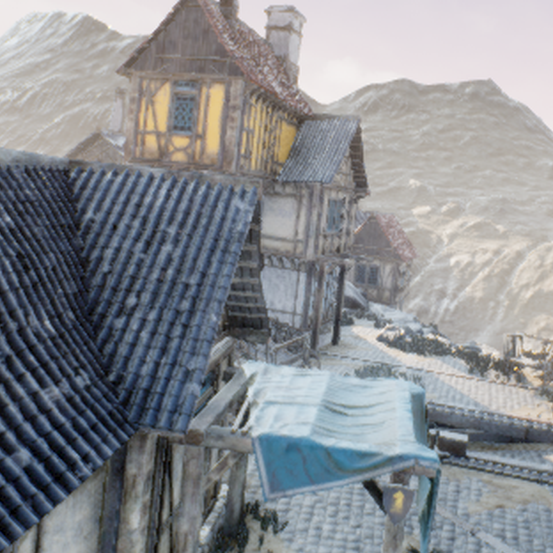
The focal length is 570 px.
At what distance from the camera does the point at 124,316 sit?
26.0ft

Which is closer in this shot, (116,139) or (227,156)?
(227,156)

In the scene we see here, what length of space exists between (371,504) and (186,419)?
6.96 meters

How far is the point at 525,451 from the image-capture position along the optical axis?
660 inches

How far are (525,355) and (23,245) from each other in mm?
21038

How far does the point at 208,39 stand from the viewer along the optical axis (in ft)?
61.6

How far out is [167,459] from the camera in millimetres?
8358

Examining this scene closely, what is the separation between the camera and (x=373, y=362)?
23.4 meters

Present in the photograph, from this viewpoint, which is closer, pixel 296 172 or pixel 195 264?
pixel 195 264

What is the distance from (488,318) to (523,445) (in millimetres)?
46177

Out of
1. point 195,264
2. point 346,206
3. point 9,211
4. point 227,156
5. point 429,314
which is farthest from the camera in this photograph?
point 429,314

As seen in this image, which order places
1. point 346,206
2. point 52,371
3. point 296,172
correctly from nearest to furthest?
point 52,371 < point 296,172 < point 346,206

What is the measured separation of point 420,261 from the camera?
72576mm

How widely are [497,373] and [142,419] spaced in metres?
19.4

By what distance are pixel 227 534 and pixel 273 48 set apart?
20.4 metres

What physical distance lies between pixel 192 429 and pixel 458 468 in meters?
8.94

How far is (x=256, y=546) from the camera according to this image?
10.9 meters

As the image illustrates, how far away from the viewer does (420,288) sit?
6603cm

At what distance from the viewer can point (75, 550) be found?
7259mm

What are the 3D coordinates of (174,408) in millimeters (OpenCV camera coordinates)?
(-1127, 1501, 7124)

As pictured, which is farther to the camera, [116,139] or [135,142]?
[116,139]

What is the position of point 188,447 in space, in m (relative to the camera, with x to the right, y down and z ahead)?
(-1.09, 2.22, 8.09)

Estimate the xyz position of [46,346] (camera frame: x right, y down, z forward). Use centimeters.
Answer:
(-244, 72, 681)
